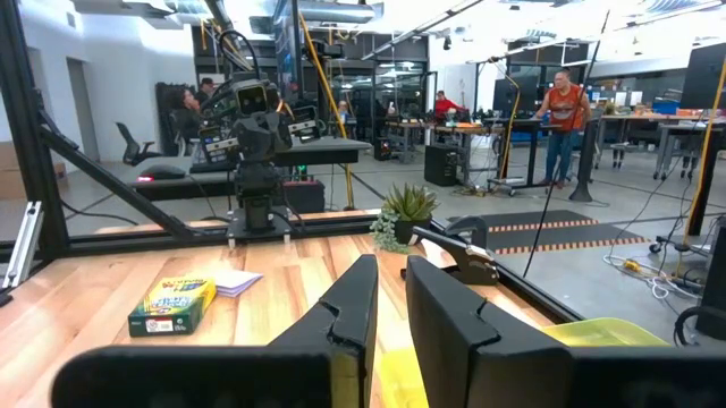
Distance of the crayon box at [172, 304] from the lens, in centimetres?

Estimated at 45.2 cm.

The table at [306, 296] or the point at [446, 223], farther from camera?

the point at [446, 223]

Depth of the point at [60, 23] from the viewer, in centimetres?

The camera is 419.5 cm from the point at [60, 23].

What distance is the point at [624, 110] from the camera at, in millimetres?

About 4278 mm from the camera.

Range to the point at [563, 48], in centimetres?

Close to 504.0 cm.

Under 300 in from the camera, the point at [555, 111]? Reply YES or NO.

YES

